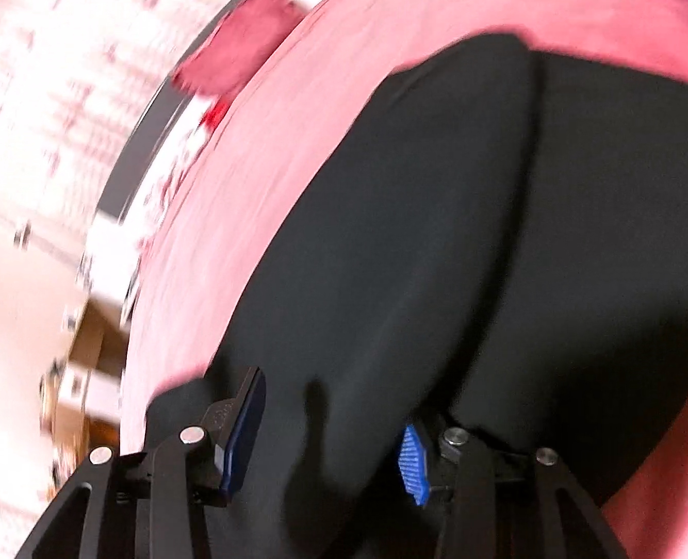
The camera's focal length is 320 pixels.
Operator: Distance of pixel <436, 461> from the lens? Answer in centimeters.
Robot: Somewhere near 7.0 cm.
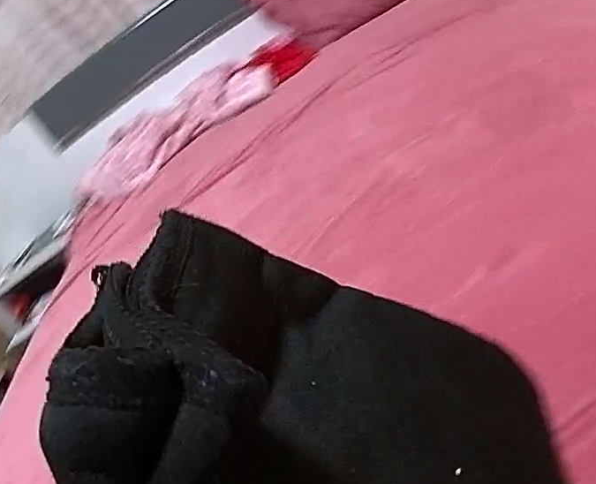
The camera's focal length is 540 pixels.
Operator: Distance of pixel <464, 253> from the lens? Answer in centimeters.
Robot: Somewhere near 49.9 cm.
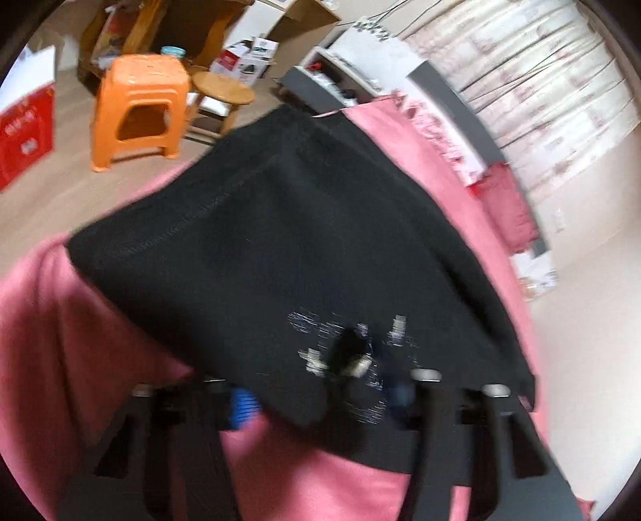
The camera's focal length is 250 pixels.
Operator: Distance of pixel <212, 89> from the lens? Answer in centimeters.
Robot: Somewhere near 59.8 cm.
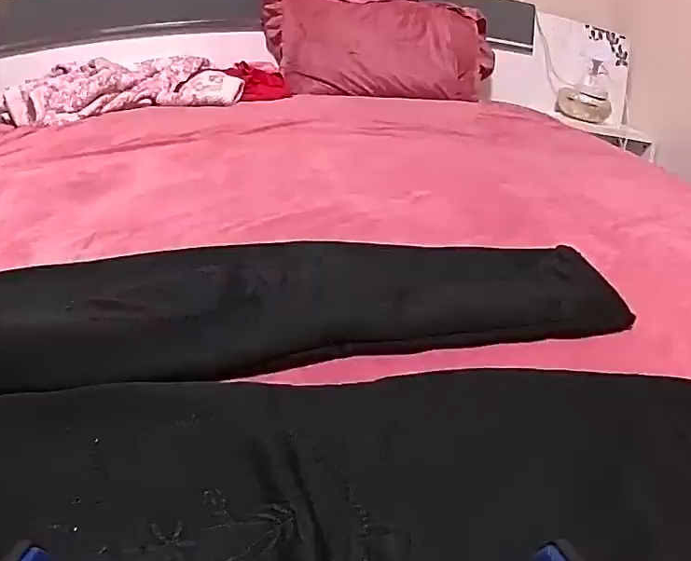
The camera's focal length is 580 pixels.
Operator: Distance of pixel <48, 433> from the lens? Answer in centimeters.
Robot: Somewhere near 24.9 cm.
